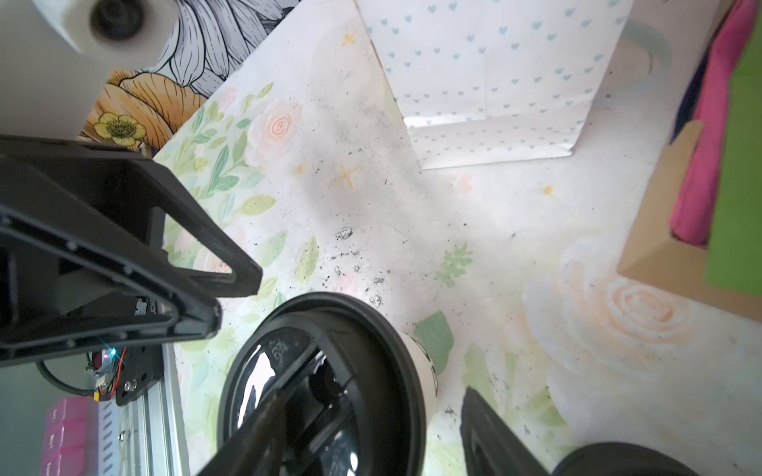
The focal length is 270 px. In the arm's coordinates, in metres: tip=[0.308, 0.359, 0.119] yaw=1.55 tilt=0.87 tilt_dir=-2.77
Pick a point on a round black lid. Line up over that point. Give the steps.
Round black lid: pixel (324, 354)
Where the gripper would land: (370, 404)
Gap right in the picture ≈ -0.015 m
Gap up in the picture ≈ 0.016 m
Picture right, in the arm's axes = (cos(yaw), sin(yaw)) = (cos(1.55), sin(1.55)) = (0.021, 1.000)
Picture up, in the arm's axes = (-sin(yaw), cos(yaw)) = (-1.000, 0.021)
Move = gap right * picture right + gap up * picture up = -0.015 * (0.021, 1.000) + 0.016 * (-1.000, 0.021) = (-0.016, -0.015) m
Target = tip + move = (0.308, 0.359) + (-0.016, -0.015) = (0.292, 0.344) m
Length of the move = sqrt((-0.016)^2 + (-0.015)^2) = 0.022 m
Lined up already (within 0.02 m)? 0.022 >= 0.02, so no
